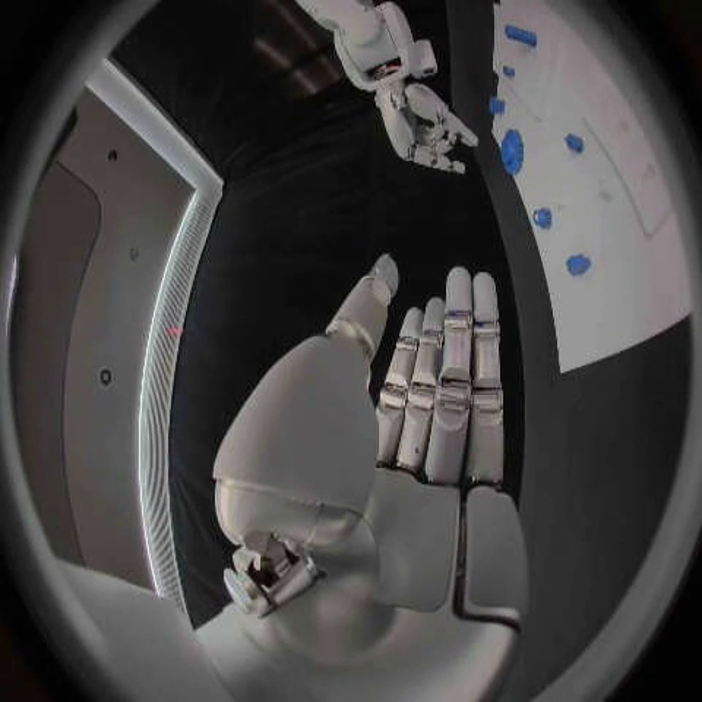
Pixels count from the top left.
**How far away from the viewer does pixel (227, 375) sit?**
86 cm

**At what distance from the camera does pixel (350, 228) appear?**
78 cm

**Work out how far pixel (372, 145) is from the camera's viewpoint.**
86 cm

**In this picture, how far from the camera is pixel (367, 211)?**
76 cm

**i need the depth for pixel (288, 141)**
117 cm

